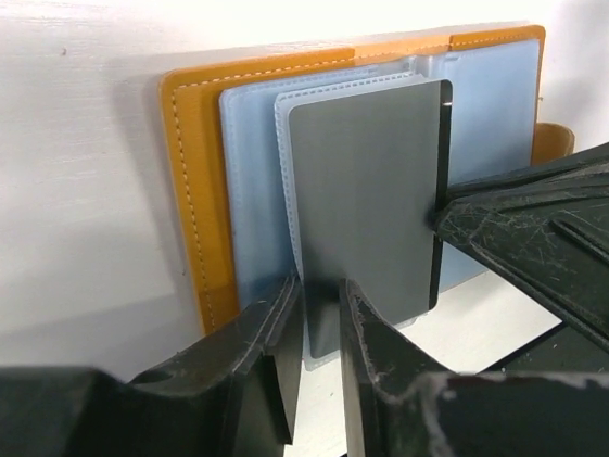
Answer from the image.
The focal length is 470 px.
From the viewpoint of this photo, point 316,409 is 186 mm away.
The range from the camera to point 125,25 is 111 mm.
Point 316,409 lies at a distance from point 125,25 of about 148 mm.
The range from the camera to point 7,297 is 114 mm.
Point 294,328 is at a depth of 132 mm.
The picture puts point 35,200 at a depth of 111 mm.
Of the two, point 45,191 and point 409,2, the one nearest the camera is point 45,191.
